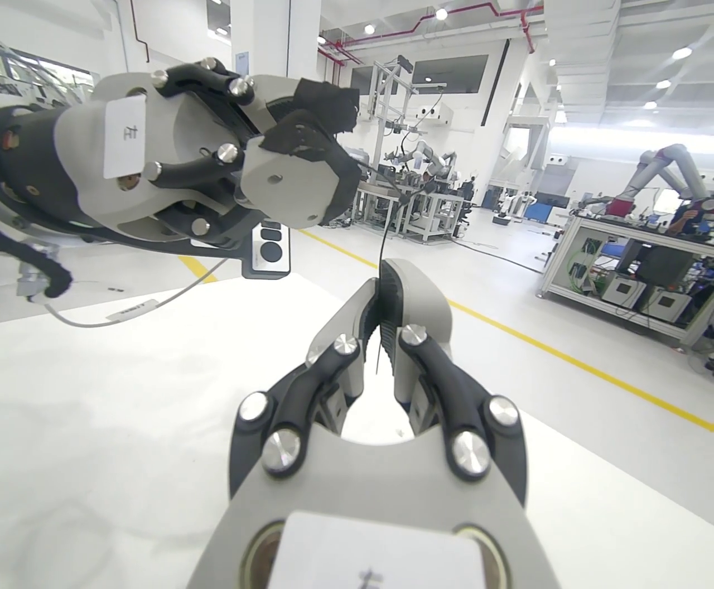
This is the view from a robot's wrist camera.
Is point (223, 102) nearer to the point the photo was taken from than point (497, 213)? (Y/N) Answer: Y
Where along the depth axis is point (242, 297), counting from the camera? [feet] Use a full sentence. Answer: Seen from the camera, point (242, 297) lies at a depth of 1.8 feet.
What's the depth to point (395, 430)? [feet] Use a full sentence. Answer: Point (395, 430) sits 1.1 feet from the camera.
Find the depth of point (122, 251). [feet] Use a full sentence. Answer: In camera coordinates, point (122, 251) has a depth of 6.4 feet.
does the camera sit more than 7 feet from point (628, 129)
(Y/N) Answer: Y
Find the depth of point (458, 100). [feet] Use a full sentence. Answer: Point (458, 100) is at a depth of 19.0 feet.
